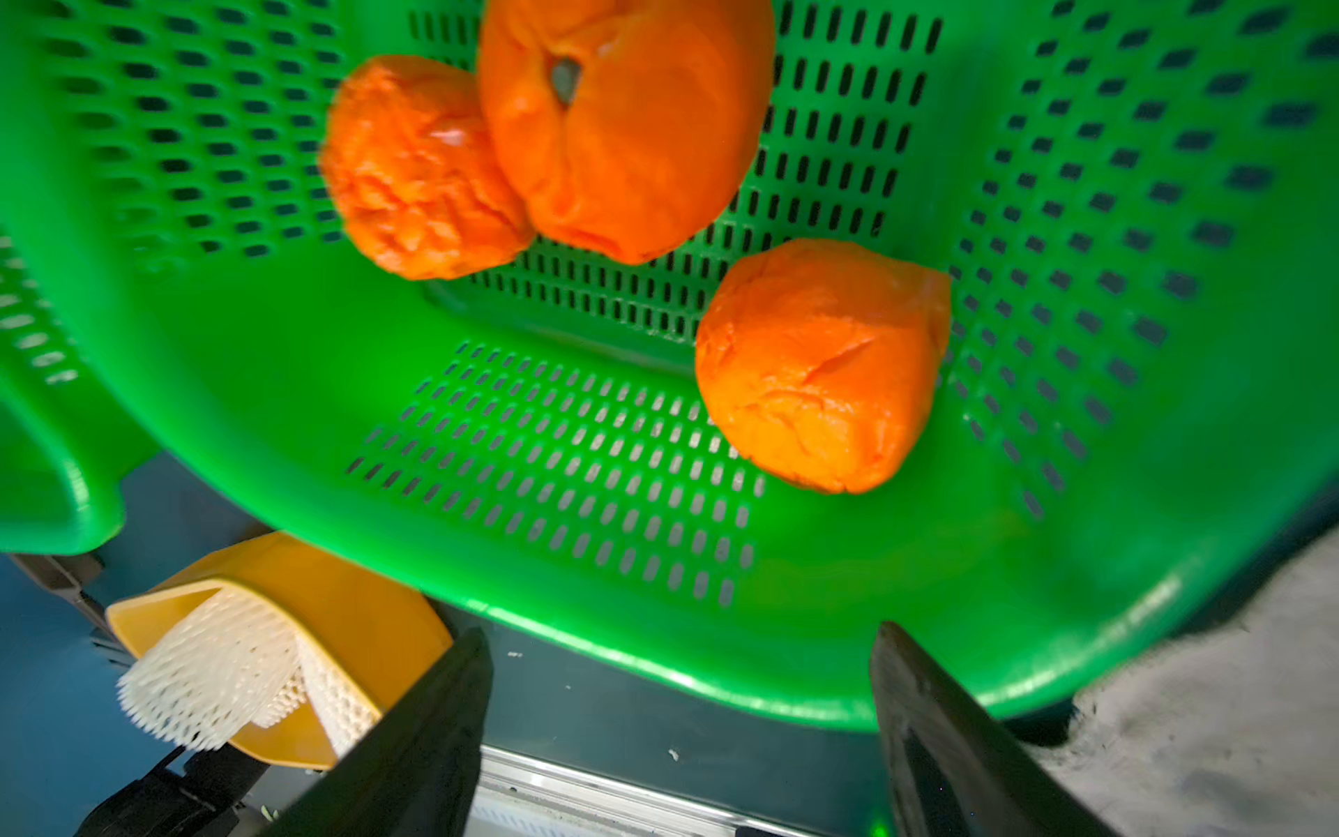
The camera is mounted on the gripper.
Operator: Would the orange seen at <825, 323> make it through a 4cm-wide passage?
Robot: nope
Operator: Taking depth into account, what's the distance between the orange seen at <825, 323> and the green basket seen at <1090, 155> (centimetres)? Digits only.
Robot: 6.0
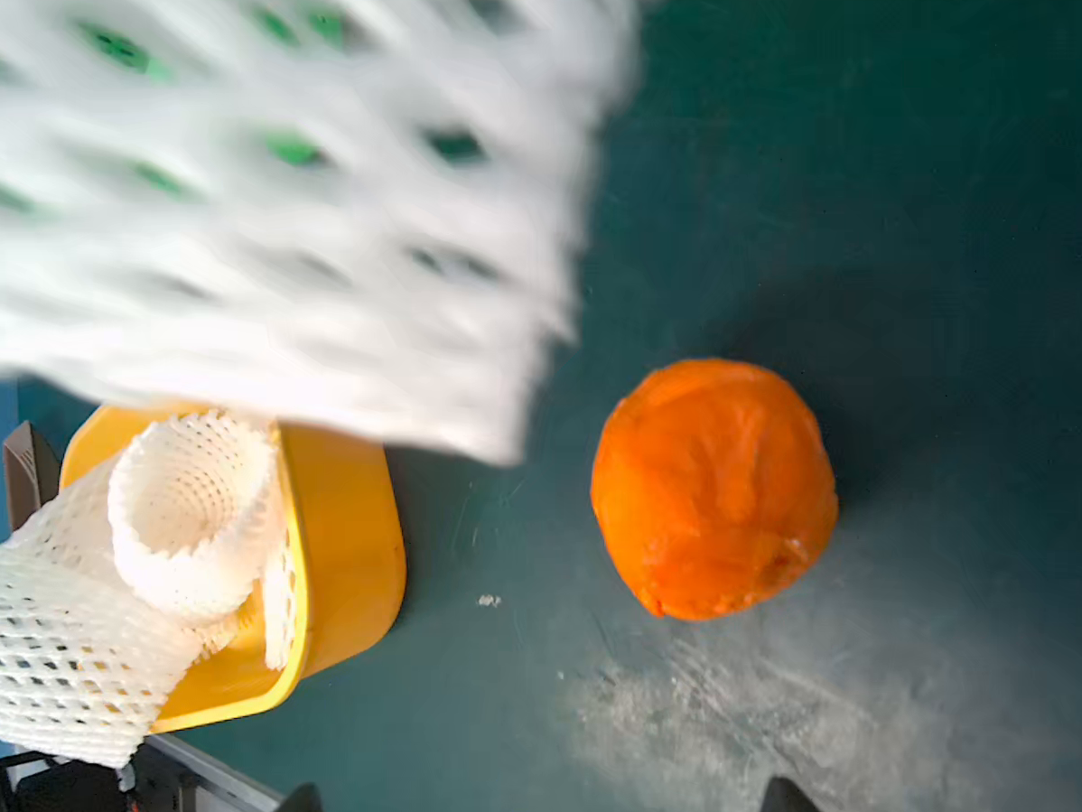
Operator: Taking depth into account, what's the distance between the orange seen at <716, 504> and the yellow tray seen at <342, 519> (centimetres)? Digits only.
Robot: 16.4
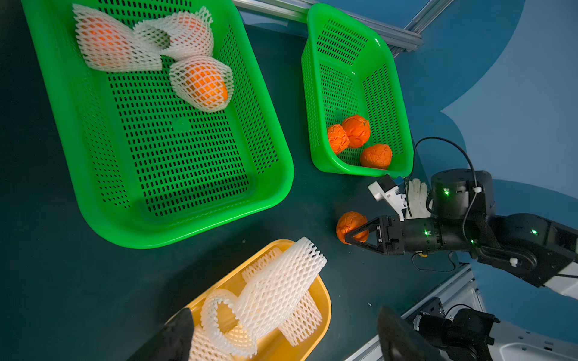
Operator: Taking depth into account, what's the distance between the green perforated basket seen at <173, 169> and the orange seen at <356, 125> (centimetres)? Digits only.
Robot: 37.6
